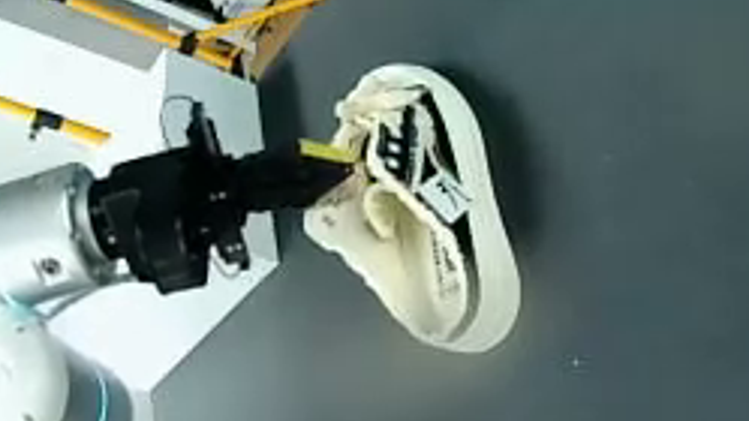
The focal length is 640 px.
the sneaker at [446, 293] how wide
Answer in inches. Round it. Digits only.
5

